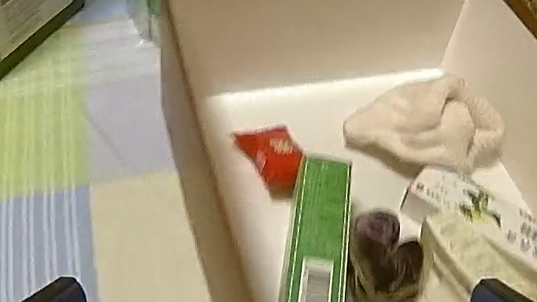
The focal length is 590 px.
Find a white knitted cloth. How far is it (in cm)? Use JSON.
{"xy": [425, 123], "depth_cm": 38.6}
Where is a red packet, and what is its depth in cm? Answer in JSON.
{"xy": [267, 151], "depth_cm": 39.1}
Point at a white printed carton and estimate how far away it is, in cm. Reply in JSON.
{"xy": [500, 225], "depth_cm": 36.5}
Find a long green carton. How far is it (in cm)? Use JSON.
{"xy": [315, 265], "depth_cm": 30.1}
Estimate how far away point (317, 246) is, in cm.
30.9
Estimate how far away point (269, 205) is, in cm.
39.0
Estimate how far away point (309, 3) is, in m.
0.405
